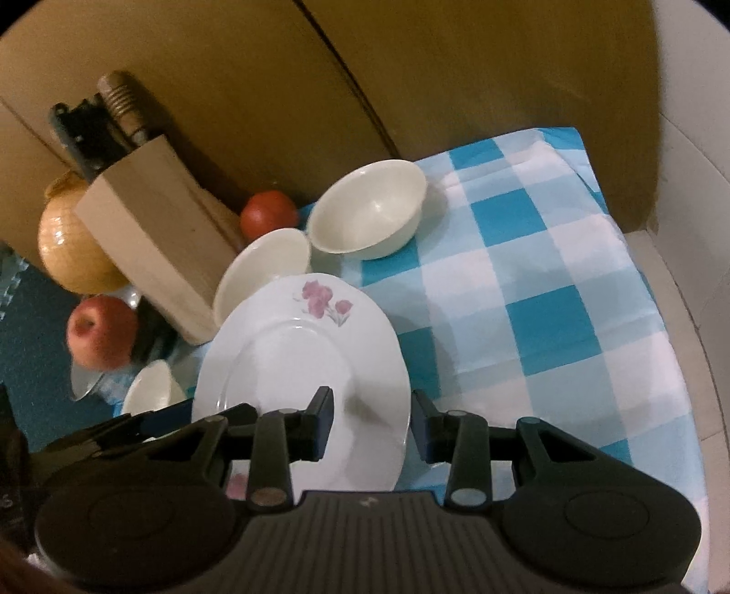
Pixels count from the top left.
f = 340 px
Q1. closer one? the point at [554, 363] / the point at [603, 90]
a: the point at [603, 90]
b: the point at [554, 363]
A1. b

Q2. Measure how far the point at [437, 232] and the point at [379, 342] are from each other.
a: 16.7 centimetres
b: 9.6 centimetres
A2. a

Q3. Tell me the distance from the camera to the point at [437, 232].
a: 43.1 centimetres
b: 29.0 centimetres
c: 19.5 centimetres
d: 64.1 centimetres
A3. b

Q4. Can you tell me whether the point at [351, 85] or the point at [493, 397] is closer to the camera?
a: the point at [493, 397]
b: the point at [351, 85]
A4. a

